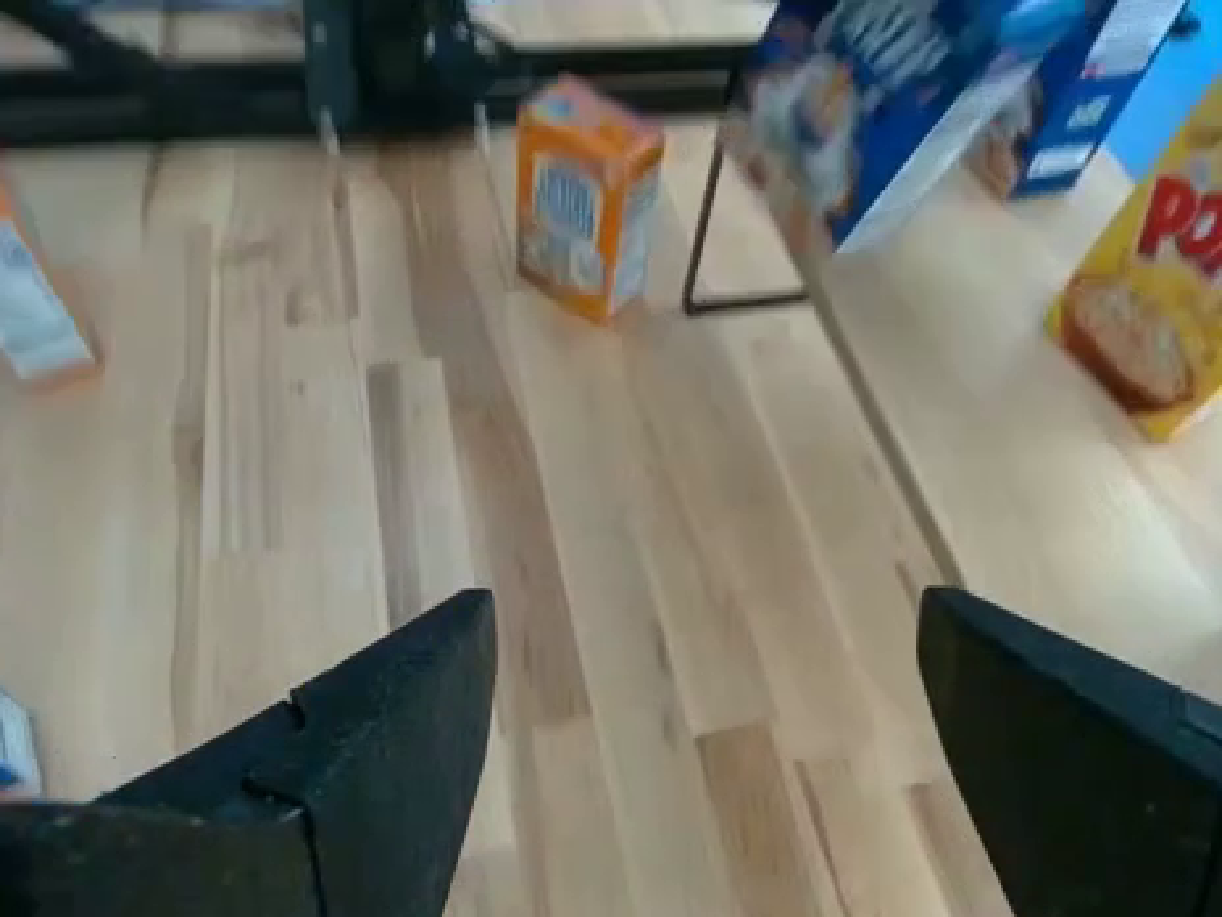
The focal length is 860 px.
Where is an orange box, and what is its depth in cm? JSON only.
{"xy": [588, 148], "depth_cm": 44.9}
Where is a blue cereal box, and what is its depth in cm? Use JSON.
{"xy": [880, 77], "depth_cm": 28.1}
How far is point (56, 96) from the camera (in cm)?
58.2
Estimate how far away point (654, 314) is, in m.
0.55
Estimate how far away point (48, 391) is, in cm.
47.0
